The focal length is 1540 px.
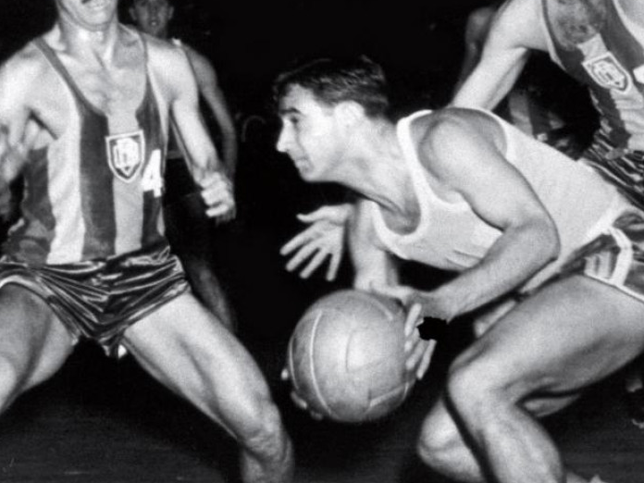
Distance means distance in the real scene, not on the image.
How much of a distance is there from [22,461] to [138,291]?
91.6 inches

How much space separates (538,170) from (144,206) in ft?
4.04

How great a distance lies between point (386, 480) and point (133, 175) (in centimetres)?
196

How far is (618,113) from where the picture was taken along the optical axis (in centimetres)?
487

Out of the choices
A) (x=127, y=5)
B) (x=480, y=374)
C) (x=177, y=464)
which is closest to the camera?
(x=480, y=374)

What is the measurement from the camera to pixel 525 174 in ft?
14.2

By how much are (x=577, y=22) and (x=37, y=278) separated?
5.95 ft

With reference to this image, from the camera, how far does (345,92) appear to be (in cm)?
419

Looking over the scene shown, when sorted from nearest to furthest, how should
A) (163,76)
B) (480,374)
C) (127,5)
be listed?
(480,374)
(163,76)
(127,5)

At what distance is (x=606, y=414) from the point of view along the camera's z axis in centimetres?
734

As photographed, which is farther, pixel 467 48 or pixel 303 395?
pixel 467 48

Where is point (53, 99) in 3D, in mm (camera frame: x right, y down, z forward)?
(-803, -425, 4625)

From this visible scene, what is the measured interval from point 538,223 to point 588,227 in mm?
443

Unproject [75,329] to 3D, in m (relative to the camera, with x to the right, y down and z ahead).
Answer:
(-0.73, 0.26, 4.59)

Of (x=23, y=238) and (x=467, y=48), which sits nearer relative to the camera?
(x=23, y=238)

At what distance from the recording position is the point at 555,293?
4.30 metres

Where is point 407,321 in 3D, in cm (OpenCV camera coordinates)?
(22, 20, 393)

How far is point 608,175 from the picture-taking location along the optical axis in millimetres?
4933

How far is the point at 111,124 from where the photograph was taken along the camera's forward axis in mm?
4687

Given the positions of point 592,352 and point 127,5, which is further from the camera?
point 127,5

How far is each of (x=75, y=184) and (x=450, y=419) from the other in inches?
52.0

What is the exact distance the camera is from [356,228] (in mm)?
4513

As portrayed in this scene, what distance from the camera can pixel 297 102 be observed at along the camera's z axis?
4.20 metres
